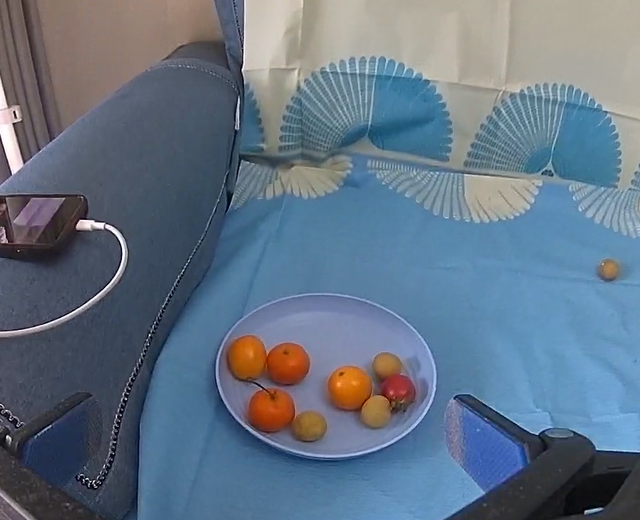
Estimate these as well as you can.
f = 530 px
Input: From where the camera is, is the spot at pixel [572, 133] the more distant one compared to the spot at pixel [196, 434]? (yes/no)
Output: Yes.
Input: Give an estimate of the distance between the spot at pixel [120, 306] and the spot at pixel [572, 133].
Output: Approximately 70.8 centimetres.
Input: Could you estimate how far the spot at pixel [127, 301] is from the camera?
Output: Approximately 42.5 centimetres.
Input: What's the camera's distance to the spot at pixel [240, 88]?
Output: Approximately 78.4 centimetres.
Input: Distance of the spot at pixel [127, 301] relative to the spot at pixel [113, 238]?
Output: Approximately 5.7 centimetres.
